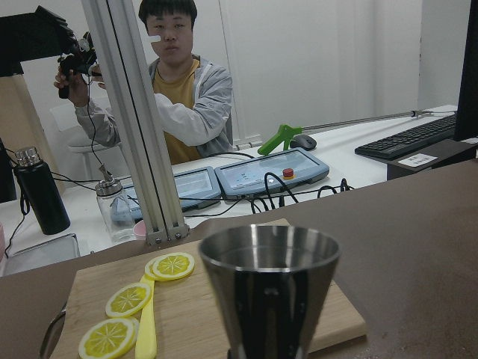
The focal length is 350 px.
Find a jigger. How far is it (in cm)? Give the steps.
Position in the image: (271, 272)
Opposite edges: (214, 292), (326, 292)
Apparent size = 326 - 214 = 112 px
Real size ~ 4.3 cm
Distance = focal length * real size / apparent size = 350 * 4.3 / 112 = 13.4 cm
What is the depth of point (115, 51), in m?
0.463
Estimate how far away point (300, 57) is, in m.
2.491
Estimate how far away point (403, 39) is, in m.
2.011
